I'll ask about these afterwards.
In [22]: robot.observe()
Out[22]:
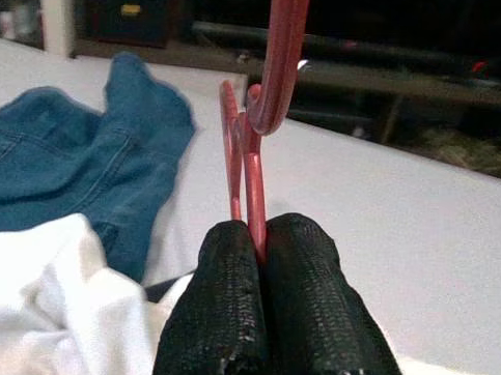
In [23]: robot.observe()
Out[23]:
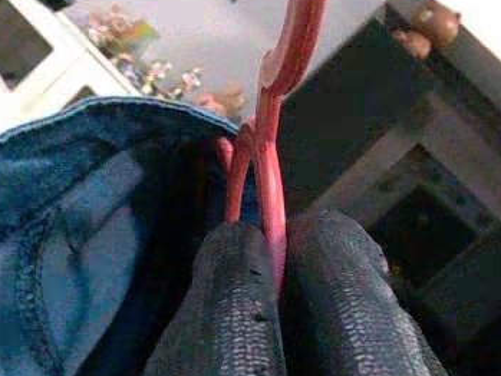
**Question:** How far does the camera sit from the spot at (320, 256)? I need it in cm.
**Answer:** ~7.6 cm

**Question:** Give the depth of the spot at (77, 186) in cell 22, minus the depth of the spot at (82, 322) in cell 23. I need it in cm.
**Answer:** 15.5 cm

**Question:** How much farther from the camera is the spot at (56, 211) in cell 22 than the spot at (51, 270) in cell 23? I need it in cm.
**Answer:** 13.2 cm

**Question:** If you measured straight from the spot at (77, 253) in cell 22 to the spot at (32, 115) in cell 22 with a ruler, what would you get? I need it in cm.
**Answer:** ~27.8 cm

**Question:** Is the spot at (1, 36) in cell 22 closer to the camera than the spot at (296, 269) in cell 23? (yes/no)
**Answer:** no

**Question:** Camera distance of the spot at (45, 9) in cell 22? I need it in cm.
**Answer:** ~115.7 cm

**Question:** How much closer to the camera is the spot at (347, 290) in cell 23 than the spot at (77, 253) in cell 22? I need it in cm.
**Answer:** 13.5 cm

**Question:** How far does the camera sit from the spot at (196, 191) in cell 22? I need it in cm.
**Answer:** ~38.7 cm

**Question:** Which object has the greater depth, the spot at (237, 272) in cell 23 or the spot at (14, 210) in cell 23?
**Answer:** the spot at (14, 210) in cell 23

